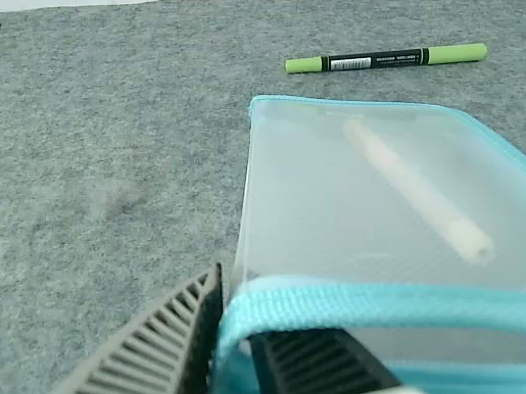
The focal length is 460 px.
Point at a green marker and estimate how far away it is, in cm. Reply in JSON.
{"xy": [388, 56], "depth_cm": 32.4}
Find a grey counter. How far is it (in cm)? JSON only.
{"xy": [83, 180], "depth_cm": 27.0}
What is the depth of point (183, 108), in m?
0.310
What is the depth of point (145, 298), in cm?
21.7
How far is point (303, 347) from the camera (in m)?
0.098
